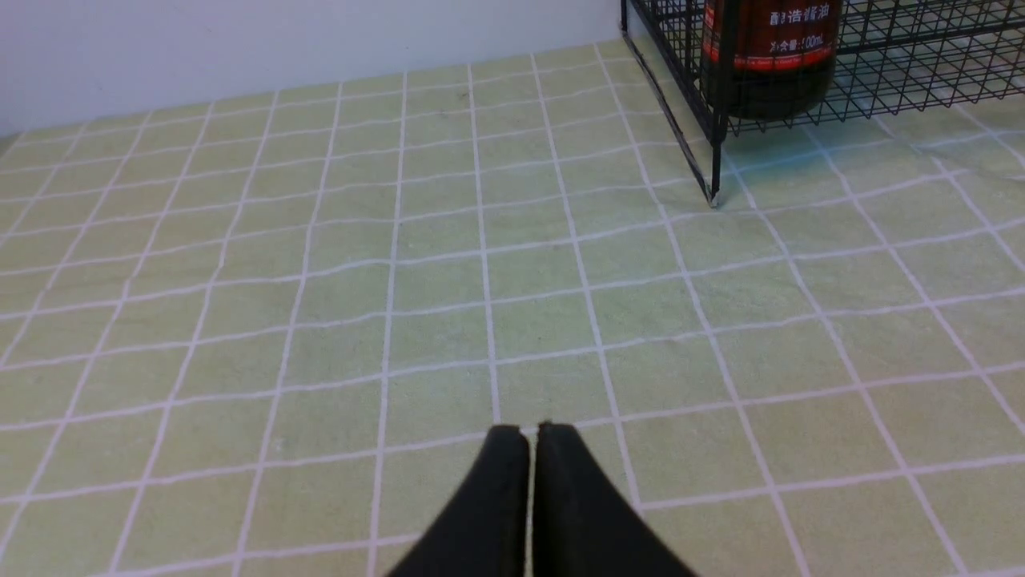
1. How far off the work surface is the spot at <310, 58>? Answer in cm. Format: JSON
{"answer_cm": 2.0}
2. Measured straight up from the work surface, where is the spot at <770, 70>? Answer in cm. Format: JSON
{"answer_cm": 7.5}
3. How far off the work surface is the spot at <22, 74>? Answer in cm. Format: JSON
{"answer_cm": 4.0}
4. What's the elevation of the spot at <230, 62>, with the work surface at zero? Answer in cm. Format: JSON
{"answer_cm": 2.5}
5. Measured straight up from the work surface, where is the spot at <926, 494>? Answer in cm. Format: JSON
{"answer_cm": 0.0}
